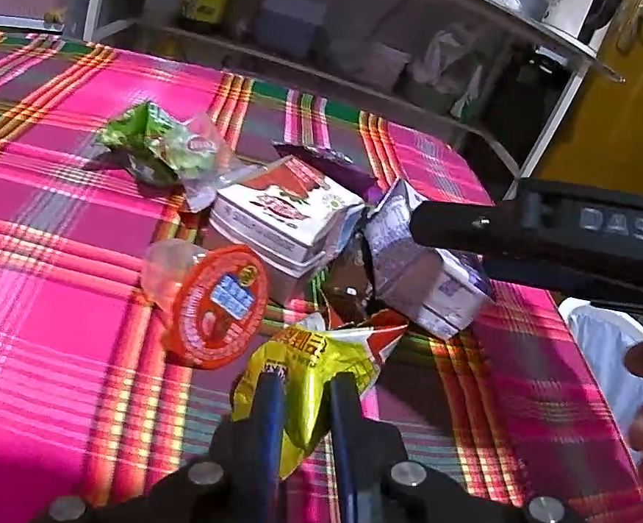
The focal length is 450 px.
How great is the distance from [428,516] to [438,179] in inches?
14.58

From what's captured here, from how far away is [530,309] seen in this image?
0.29 metres

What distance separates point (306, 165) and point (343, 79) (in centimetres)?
92.6

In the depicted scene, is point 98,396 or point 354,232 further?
point 354,232

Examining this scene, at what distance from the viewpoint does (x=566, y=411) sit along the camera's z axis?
217 mm

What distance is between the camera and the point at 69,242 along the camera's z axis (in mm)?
187

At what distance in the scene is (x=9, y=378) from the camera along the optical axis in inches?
4.98

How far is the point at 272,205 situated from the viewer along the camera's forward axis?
205mm

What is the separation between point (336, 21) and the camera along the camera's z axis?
1.14 m

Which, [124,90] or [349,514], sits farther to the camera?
[124,90]

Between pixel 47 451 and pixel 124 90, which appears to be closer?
pixel 47 451

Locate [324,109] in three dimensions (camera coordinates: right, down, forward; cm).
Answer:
(0.3, -15.4, 44.2)

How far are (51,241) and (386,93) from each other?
107.7 cm

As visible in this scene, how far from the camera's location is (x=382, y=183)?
352mm

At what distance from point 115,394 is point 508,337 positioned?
0.702ft

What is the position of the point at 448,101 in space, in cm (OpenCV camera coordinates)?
(34.7, -43.3, 114.2)

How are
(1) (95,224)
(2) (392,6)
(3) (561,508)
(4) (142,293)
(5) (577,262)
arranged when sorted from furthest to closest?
(2) (392,6) → (1) (95,224) → (4) (142,293) → (5) (577,262) → (3) (561,508)

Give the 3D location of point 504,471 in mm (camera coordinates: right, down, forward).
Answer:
(81, 92, 172)

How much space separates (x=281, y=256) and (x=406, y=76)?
1.09 m

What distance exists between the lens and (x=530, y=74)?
1165 mm

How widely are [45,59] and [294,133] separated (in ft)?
0.83

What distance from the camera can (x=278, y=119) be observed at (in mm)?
382

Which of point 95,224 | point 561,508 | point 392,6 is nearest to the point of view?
point 561,508
